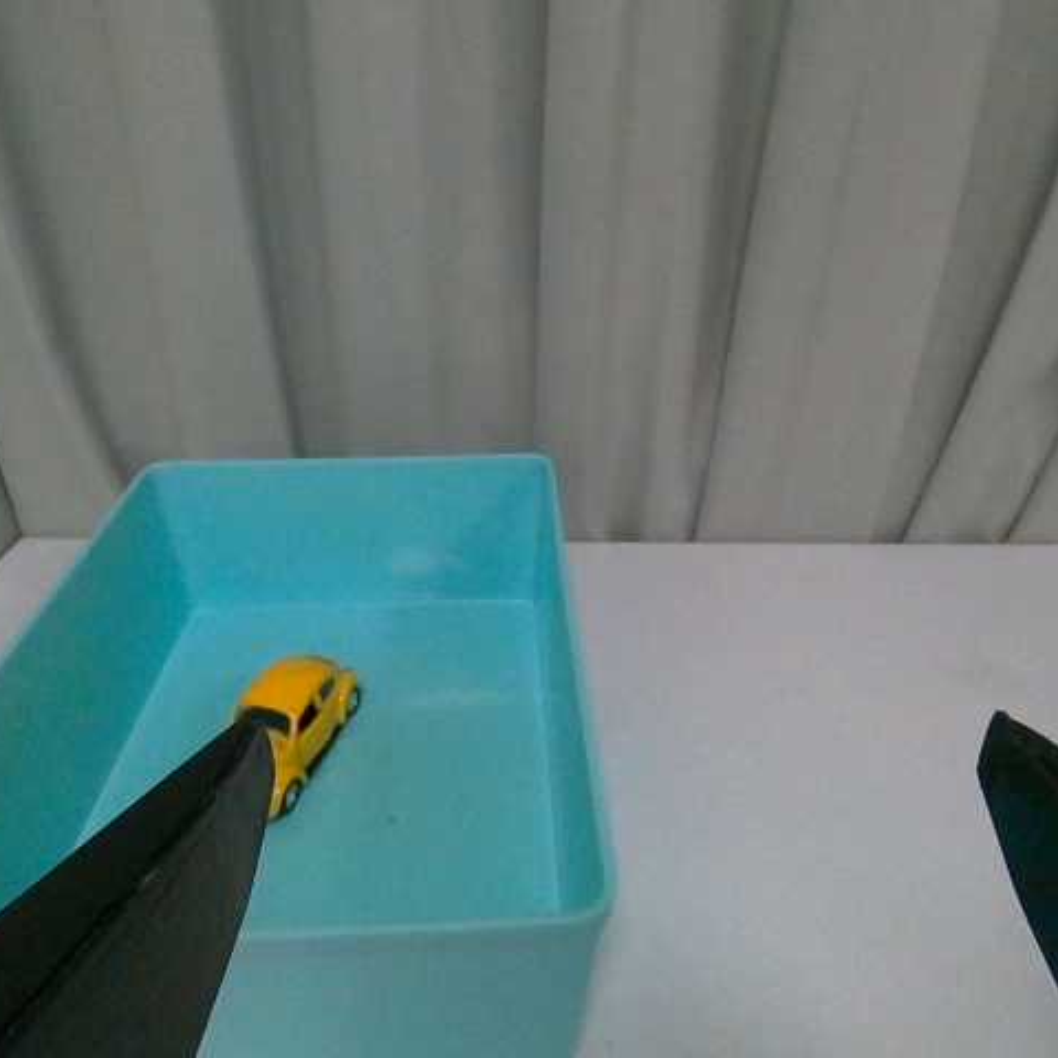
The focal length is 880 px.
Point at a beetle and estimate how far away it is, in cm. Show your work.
Pixel: (298, 715)
Opposite edges: (241, 697), (325, 753)
Size in pixels = sqrt((325 - 241)^2 + (753 - 697)^2) = 101 px
Real size ≈ 4.8 cm
Depth = focal length * real size / size in pixels = 880 * 4.8 / 101 = 41.8 cm
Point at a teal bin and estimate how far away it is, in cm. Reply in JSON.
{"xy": [583, 730], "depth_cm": 30.4}
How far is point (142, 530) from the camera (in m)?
0.48
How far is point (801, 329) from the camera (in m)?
0.49
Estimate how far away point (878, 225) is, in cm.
46.2
